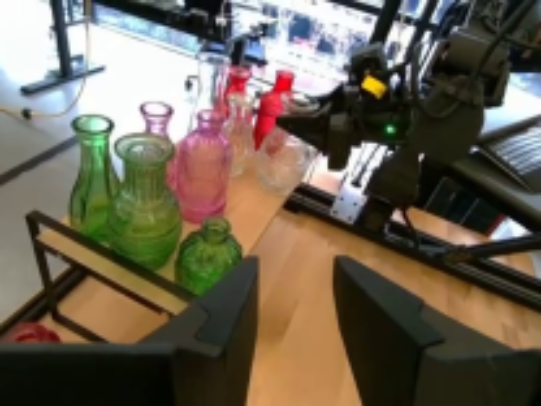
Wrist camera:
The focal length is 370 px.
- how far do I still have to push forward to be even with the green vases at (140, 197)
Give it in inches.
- 8.3 in
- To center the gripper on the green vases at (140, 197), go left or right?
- left
